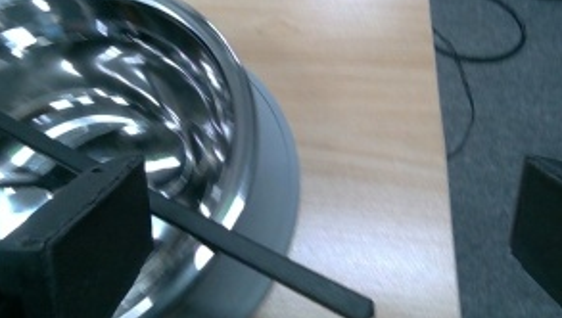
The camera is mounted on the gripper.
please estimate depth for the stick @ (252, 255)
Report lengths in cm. 10.3cm
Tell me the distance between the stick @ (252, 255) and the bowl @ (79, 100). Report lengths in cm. 11.5cm
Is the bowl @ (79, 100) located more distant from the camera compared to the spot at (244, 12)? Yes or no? no
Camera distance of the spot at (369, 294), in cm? 15.2cm
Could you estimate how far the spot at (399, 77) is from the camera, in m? 0.195m
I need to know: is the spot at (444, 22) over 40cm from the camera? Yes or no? yes
